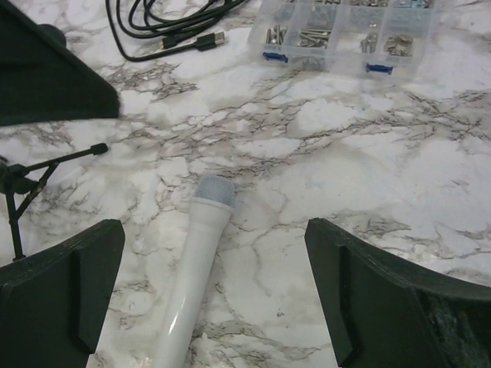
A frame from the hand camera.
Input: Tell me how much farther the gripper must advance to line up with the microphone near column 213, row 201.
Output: 4.8 inches
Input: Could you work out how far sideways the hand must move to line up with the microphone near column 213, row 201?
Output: 0.3 inches to the left
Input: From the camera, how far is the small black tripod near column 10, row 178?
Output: 15.9 inches
